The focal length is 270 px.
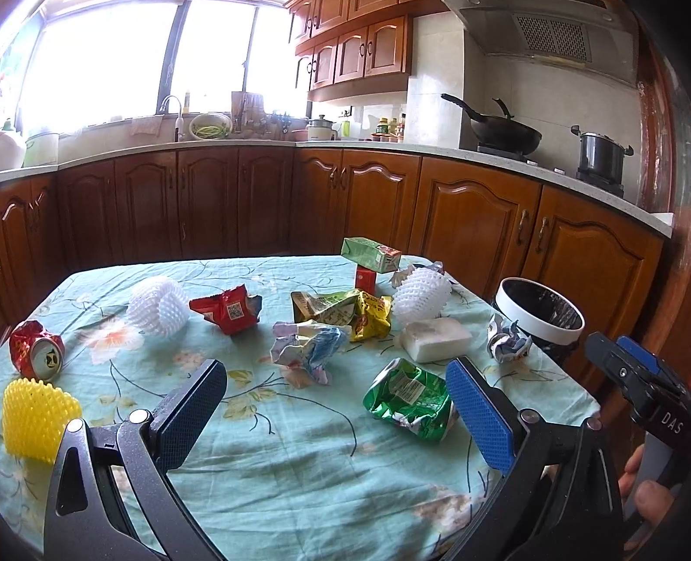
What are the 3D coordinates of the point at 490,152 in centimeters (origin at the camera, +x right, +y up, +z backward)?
(56.4, 49.2, -84.8)

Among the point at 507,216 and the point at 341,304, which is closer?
the point at 341,304

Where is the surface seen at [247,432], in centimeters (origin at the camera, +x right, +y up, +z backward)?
(-7.8, -12.3, -18.2)

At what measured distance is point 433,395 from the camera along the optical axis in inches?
8.50

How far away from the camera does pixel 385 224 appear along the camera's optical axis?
110.4 centimetres

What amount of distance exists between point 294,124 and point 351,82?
0.536 meters

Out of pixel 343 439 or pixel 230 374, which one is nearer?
pixel 343 439

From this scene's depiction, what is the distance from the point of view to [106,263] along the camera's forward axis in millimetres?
991

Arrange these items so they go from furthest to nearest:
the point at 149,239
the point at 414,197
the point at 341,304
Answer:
the point at 149,239
the point at 414,197
the point at 341,304

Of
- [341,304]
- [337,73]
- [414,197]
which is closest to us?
[341,304]

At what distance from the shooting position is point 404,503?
0.452ft

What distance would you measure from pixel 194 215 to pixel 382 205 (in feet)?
3.226

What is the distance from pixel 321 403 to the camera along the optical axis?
0.224m

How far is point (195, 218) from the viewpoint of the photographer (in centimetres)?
127.3

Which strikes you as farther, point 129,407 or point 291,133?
point 291,133

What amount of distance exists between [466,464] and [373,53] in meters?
1.790

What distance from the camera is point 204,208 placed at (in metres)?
1.285

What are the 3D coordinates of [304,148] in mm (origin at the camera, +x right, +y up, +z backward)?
(-233, 767, -1411)

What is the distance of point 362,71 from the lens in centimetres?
126.0

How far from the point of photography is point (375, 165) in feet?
3.492

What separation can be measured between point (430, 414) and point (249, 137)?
1.917m

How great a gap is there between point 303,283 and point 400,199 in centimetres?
71.9

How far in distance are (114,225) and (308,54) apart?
1841 mm
